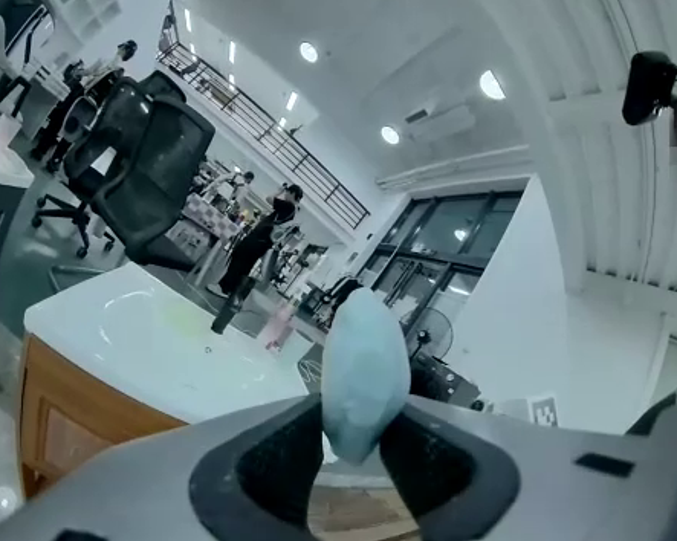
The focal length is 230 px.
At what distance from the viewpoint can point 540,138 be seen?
114.1 cm

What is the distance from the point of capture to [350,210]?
7025mm

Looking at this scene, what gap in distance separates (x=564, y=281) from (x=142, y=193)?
3.621 m

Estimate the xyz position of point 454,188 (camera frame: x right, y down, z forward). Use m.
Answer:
(2.760, -1.987, 4.997)

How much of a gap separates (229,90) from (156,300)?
7757 millimetres

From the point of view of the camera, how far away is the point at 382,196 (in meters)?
7.404

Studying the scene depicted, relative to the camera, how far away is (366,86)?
5.170m

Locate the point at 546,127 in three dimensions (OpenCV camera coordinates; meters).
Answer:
(1.347, -0.963, 1.050)

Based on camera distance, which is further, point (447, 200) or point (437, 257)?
point (447, 200)

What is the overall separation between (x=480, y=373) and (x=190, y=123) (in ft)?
10.830

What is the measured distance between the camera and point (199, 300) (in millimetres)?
2071

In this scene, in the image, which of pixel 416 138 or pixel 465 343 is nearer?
pixel 465 343

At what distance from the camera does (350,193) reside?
22.792 feet

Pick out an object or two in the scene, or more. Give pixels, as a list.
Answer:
- soap (362, 372)

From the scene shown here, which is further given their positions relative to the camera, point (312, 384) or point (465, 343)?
point (465, 343)

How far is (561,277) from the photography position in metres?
2.122

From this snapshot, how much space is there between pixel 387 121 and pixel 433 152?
1565 mm

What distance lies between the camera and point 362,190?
7.123m
